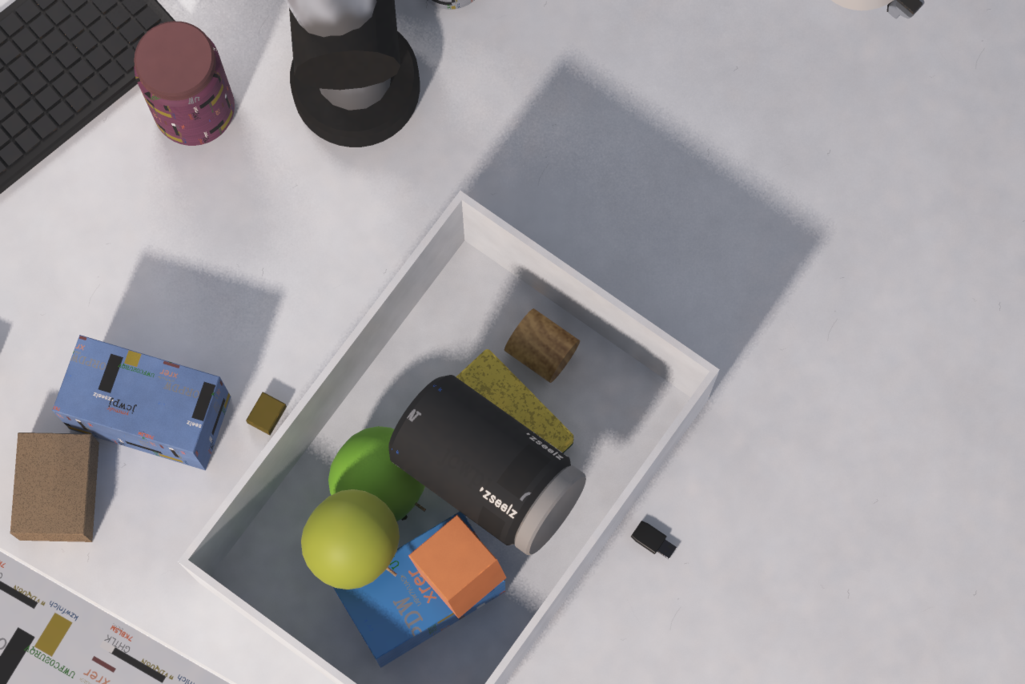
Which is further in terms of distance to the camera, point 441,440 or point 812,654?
point 812,654

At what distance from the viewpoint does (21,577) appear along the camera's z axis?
273.8cm

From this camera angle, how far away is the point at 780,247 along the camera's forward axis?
1.96m

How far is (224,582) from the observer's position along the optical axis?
6.191 ft

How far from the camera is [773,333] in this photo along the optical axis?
1.94 m

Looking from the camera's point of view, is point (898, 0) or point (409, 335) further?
point (409, 335)

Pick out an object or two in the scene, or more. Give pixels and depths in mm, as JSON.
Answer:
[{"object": "jar", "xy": [486, 464], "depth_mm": 1751}, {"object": "box", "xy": [142, 402], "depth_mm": 1848}]

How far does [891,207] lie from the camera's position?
197.0 cm

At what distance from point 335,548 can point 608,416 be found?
0.29 m

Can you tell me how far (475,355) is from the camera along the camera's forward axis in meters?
1.94

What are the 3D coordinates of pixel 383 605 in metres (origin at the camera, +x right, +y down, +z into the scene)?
(-0.104, 0.213, 1.814)

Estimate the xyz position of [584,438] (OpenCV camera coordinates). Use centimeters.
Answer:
(6.2, 8.3, 191.7)

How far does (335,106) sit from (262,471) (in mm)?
345

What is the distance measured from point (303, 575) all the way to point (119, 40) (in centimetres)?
50.6

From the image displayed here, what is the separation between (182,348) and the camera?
1939 mm

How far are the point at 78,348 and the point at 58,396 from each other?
0.04 metres

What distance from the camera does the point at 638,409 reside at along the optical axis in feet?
6.31
